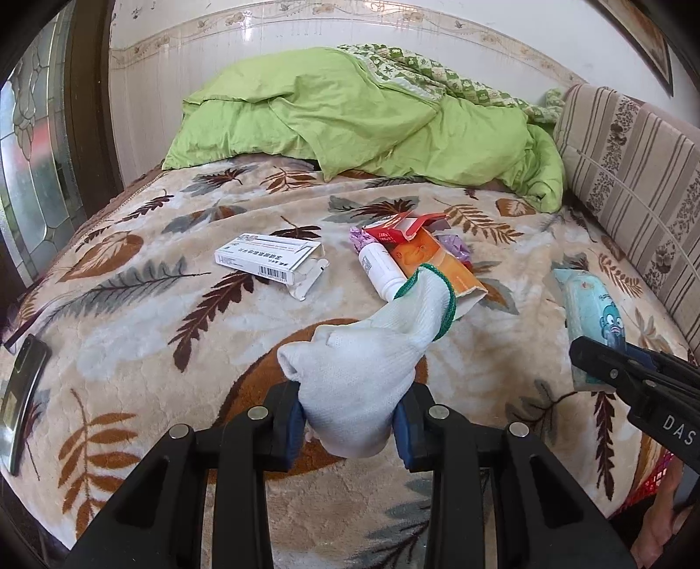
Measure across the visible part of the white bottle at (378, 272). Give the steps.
True size ≈ 3.0 cm
Endpoints: (369, 279), (394, 261)
Apparent size = sqrt((394 - 369)^2 + (279 - 261)^2) = 31 px
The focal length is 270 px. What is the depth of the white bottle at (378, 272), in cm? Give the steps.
Depth = focal length * true size / apparent size = 270 * 3.0 / 31 = 26.1 cm
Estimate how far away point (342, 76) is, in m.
0.47
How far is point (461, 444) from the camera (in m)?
0.06
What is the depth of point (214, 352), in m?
0.18
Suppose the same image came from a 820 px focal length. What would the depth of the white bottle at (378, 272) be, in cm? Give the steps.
Depth = focal length * true size / apparent size = 820 * 3.0 / 31 = 79.4 cm
